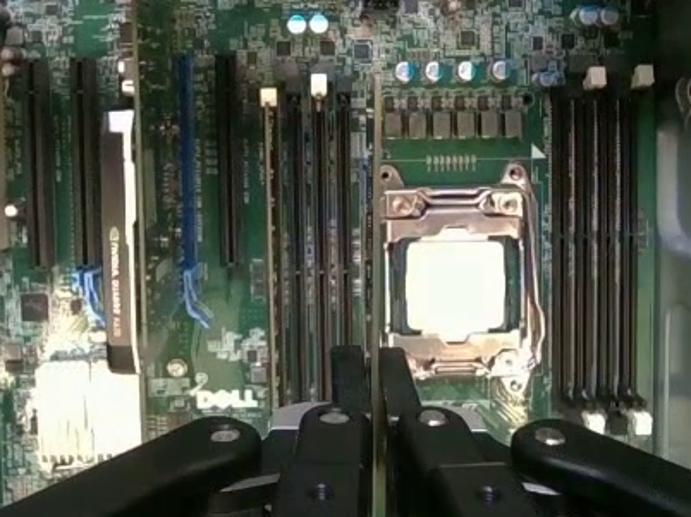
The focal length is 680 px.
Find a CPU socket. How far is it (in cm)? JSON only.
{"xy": [461, 265], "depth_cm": 29.0}
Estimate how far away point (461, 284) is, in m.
0.29
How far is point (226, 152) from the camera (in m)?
0.29
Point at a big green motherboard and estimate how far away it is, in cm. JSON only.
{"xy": [281, 122], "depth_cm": 28.7}
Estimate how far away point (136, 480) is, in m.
0.09
